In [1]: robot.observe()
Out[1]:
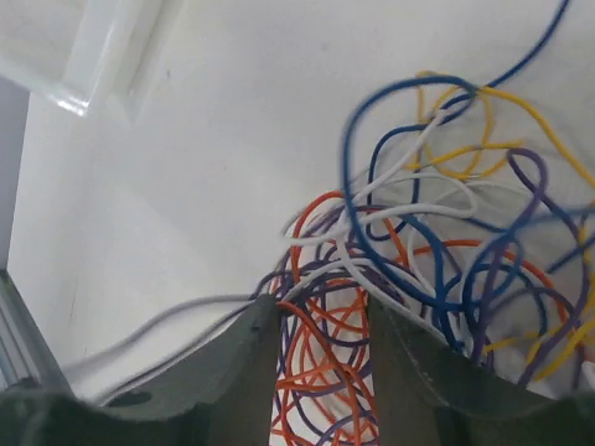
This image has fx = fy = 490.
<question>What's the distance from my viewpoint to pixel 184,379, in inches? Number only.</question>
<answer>3.3</answer>
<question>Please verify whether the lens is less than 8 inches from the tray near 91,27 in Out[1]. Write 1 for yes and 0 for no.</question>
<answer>0</answer>
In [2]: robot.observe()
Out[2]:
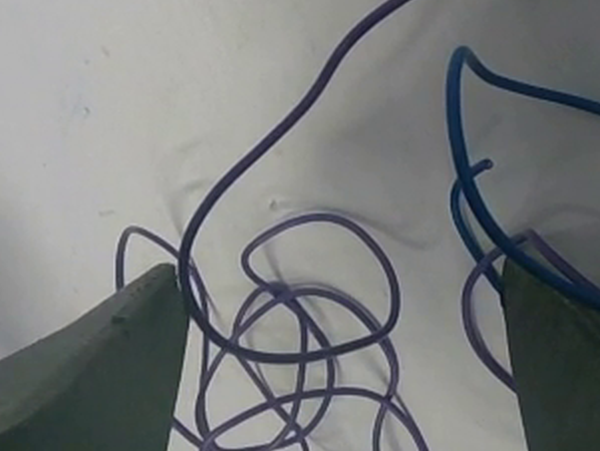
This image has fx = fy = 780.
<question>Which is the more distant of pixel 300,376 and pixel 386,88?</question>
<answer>pixel 300,376</answer>
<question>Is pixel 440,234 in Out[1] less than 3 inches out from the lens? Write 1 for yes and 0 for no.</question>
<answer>0</answer>
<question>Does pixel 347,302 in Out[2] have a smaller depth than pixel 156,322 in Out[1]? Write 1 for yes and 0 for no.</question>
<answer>1</answer>
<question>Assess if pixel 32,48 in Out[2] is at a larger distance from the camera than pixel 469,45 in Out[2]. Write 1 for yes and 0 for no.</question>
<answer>1</answer>
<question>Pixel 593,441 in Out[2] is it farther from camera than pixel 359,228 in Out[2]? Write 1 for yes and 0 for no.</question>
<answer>0</answer>
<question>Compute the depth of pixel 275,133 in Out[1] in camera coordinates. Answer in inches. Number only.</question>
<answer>9.1</answer>
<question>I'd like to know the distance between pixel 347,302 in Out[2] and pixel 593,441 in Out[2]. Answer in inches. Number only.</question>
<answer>3.8</answer>
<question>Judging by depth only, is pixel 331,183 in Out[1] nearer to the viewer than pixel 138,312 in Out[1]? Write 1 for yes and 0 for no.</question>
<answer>1</answer>
